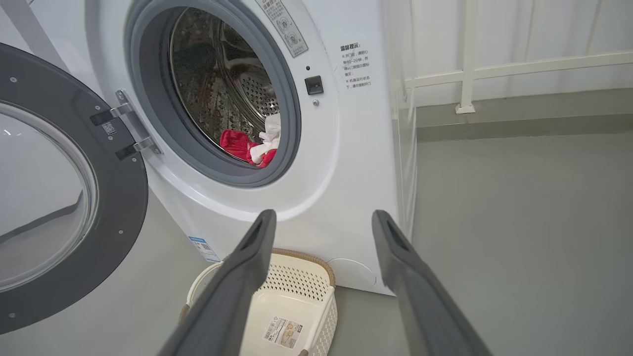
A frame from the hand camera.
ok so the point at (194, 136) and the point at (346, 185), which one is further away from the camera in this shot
The point at (194, 136)

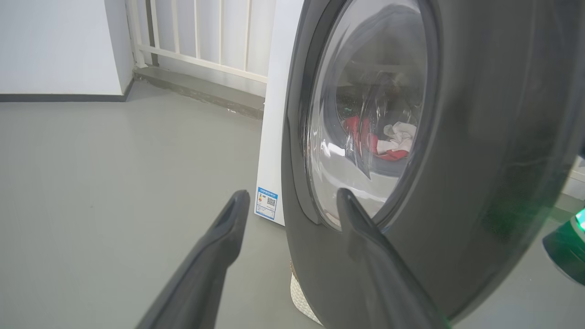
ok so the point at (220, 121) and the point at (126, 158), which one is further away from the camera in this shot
The point at (220, 121)

